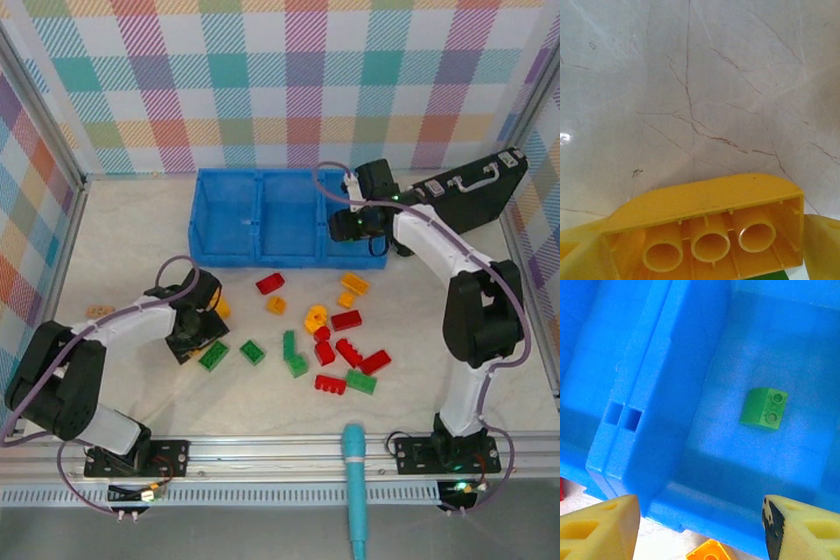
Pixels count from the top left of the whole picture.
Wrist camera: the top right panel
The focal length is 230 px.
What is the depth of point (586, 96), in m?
0.075
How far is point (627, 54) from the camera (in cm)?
7.3
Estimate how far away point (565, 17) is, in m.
0.067
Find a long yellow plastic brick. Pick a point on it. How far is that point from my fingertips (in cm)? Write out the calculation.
Where the fingertips would meet: pixel (713, 227), depth ≈ 9.3 cm
Long yellow plastic brick: pixel (703, 201), depth ≈ 7.4 cm
Ahead = object depth − fingertip depth = 7.4 − 9.3 = -1.9 cm
Right of the fingertips ≈ -0.3 cm
Down from the fingertips ≈ -1.5 cm
Total distance = √(ahead² + right² + down²) = √((-1.9)² + (-0.3)² + (-1.5)²) = 2.4 cm
